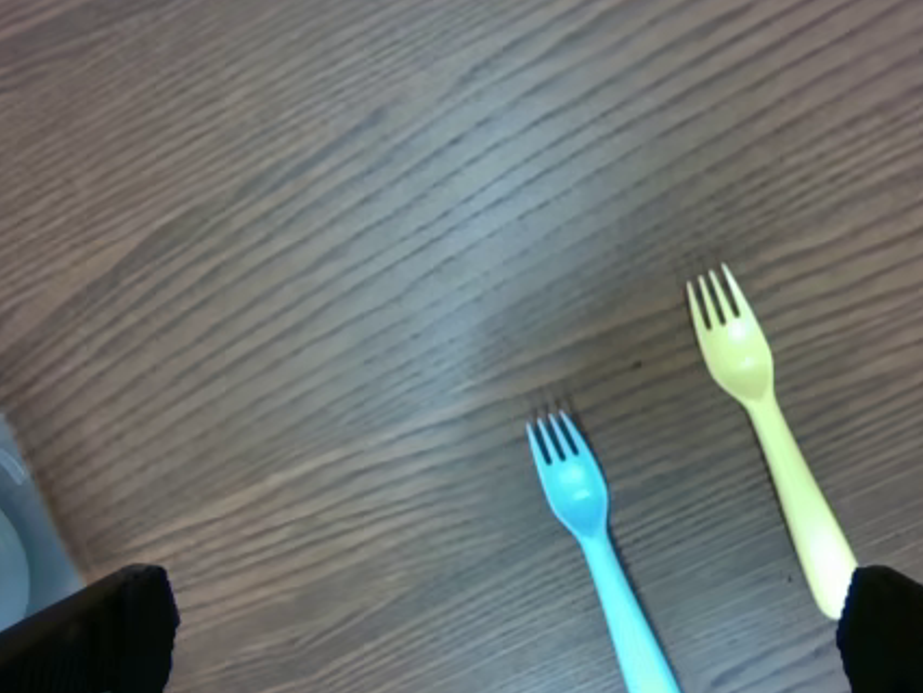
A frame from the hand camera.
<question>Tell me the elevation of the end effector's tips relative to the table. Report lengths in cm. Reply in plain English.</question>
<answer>I'd estimate 20.6 centimetres.</answer>
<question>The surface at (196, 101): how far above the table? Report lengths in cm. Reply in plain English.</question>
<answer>It's 0.0 centimetres up.</answer>
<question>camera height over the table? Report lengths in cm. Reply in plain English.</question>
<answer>It's 29.5 centimetres up.</answer>
